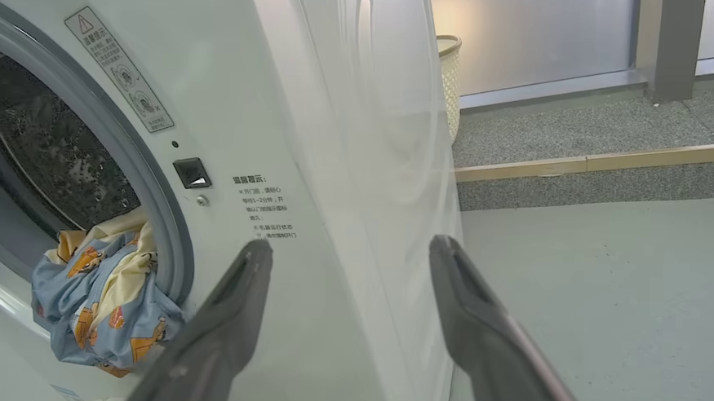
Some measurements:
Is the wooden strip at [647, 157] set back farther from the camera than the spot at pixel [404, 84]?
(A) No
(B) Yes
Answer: B
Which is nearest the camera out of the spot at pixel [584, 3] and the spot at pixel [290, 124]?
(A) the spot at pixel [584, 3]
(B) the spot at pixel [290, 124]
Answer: B
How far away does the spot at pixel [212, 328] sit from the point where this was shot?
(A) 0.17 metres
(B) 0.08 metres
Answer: B
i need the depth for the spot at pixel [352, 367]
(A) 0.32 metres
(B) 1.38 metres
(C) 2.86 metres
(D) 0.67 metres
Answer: A
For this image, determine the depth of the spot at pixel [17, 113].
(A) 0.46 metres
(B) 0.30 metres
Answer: A
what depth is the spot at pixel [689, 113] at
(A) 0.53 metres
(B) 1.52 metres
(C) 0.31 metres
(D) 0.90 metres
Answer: D
